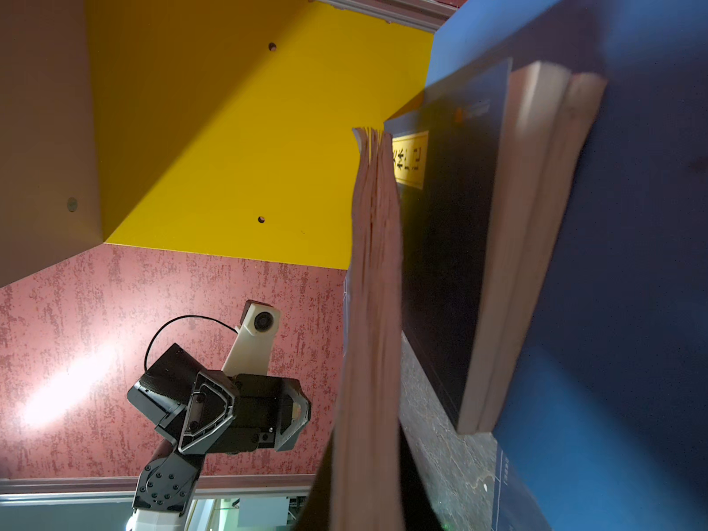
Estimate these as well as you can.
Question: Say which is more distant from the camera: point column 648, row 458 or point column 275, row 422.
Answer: point column 275, row 422

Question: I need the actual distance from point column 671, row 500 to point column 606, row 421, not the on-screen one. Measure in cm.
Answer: 1.8 centimeters

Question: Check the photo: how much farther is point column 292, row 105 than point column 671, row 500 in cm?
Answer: 17.9 centimeters

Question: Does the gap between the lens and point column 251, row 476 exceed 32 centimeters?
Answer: yes

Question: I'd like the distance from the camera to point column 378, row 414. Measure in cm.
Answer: 8.0 centimeters

